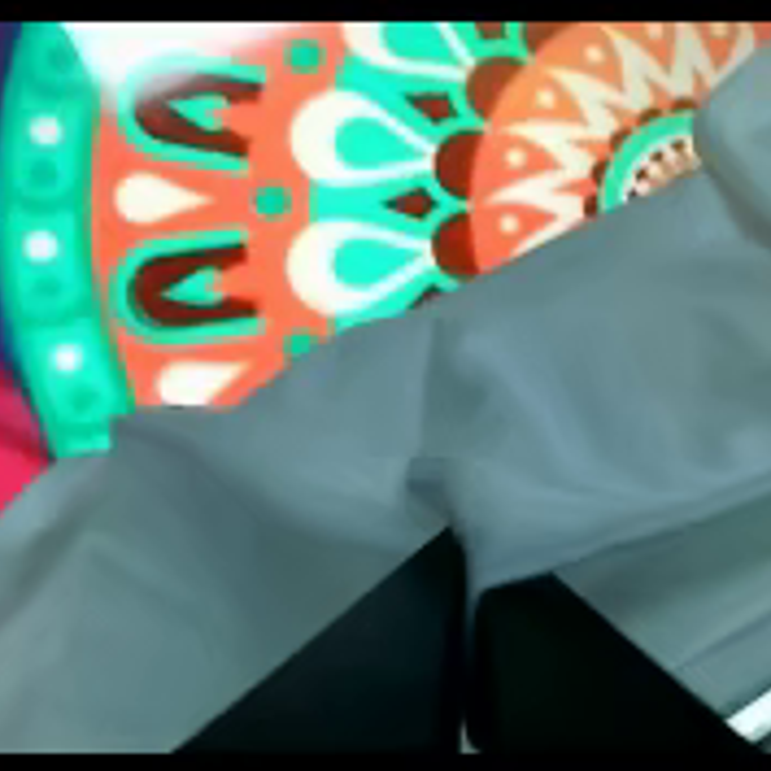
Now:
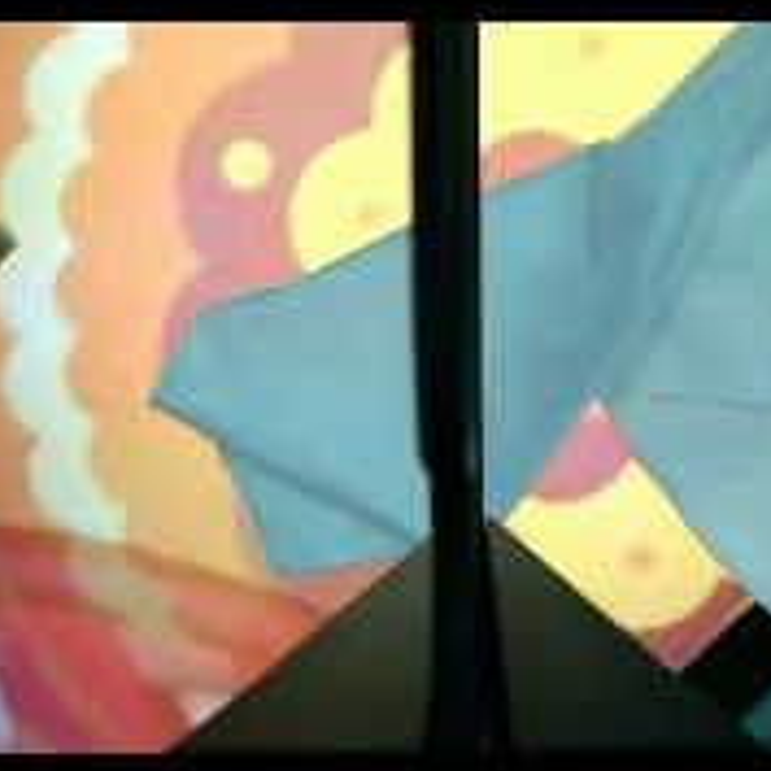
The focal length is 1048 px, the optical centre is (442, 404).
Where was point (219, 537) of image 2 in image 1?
out of view
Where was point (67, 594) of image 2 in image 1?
out of view
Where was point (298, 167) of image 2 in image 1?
out of view
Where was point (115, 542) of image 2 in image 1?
out of view
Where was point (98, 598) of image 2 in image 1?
out of view
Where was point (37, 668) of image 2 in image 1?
out of view
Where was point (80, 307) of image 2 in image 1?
out of view
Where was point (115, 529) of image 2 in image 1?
out of view
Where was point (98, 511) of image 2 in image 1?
out of view
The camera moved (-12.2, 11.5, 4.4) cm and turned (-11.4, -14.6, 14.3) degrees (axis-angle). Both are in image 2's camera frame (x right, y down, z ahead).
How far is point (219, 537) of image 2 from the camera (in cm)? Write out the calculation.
Match in image 1: out of view, so can't triangulate
Depth by eye ≈ 40.7 cm
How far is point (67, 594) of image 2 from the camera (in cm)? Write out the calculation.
Match in image 1: out of view, so can't triangulate
Depth by eye ≈ 41.5 cm
